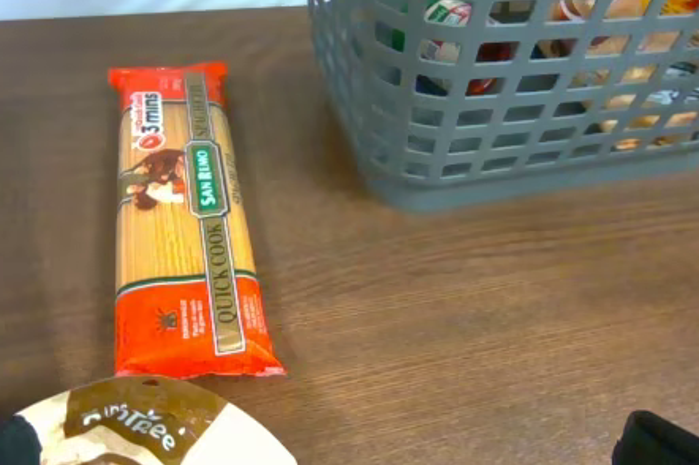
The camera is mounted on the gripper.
**Question:** If the image were mistakenly rotated a full 360 degrees, which side of centre would the orange spaghetti pack land on, left or right?
**Answer:** left

**Question:** After flipping this image so left swaps with right, is the basket @ column 524, row 86 on the right or left?
**Answer:** left

**Question:** Hit the orange spaghetti pack sideways toward the farthest side edge of the frame. Which way is that, right or left?
**Answer:** right

